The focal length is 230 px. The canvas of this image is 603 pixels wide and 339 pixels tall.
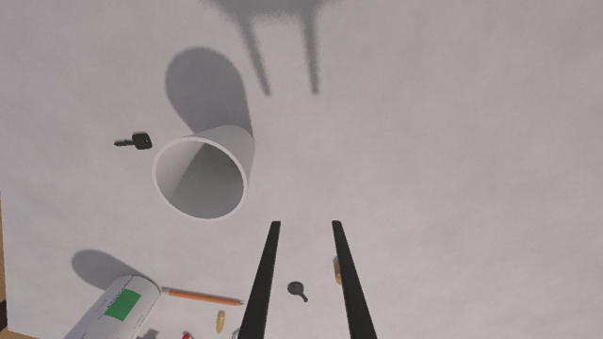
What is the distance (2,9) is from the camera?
0.726ft

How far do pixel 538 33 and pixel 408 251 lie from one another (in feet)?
0.93

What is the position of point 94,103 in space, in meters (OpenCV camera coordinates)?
(-0.229, -0.073, 0.255)

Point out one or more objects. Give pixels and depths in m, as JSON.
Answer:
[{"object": "plug", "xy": [220, 323], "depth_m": 0.387}, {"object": "key", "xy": [138, 141], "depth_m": 0.269}, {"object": "can", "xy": [119, 310], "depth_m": 0.310}, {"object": "pen", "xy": [201, 297], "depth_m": 0.370}]

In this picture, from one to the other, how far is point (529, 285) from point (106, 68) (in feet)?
2.08

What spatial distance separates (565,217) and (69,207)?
0.66 metres

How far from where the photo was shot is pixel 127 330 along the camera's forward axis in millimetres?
305

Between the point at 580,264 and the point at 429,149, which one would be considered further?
the point at 580,264

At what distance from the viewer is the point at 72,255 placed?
0.35 meters

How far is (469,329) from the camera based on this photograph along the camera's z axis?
40.1 centimetres

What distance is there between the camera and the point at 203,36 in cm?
22.7

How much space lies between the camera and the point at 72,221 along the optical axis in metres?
0.32

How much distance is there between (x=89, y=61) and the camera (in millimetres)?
238

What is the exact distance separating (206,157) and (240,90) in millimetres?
83

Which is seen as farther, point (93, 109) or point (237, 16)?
point (93, 109)

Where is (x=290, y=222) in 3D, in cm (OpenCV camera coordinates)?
(-1.5, 7.3, 31.6)

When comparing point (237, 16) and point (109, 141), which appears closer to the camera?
point (237, 16)

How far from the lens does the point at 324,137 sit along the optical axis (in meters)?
0.27
